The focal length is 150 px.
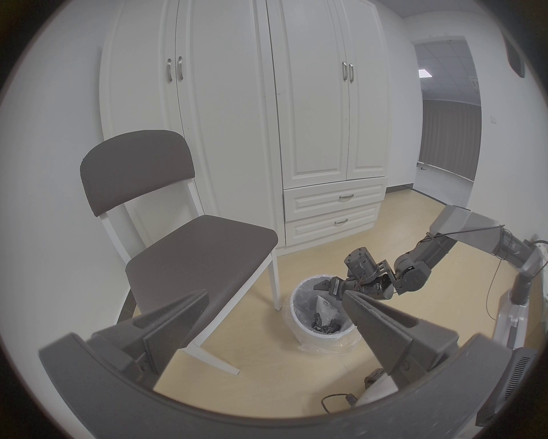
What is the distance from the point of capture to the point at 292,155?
663 millimetres

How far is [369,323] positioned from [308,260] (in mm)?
891

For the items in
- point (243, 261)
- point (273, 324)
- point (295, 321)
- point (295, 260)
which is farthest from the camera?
point (295, 260)

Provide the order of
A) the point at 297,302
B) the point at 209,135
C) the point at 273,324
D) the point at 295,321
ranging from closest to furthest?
the point at 295,321 → the point at 297,302 → the point at 209,135 → the point at 273,324

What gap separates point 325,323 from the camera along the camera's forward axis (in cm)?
44.2

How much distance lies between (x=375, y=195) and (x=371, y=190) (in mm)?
76

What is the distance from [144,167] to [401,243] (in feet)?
5.009

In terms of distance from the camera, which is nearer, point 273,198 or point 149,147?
point 149,147

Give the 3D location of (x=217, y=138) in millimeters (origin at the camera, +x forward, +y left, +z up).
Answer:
(542, 230, 337)

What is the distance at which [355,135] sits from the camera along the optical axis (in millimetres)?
691

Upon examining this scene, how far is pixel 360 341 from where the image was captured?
0.454 meters

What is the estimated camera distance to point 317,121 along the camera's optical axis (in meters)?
0.611

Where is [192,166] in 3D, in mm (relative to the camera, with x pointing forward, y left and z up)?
(515, 315, 212)

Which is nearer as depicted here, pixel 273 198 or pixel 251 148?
pixel 251 148

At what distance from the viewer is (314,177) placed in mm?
746

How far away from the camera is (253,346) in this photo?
1.600 ft

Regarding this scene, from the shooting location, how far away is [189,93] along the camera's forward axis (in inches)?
16.48

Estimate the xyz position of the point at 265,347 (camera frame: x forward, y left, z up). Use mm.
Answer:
(481, 31, -513)

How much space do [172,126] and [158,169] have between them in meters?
0.219

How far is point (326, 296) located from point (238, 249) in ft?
1.335

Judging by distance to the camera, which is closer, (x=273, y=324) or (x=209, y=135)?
(x=209, y=135)

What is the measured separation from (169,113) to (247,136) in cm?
34.6

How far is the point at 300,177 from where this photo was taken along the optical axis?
726 mm
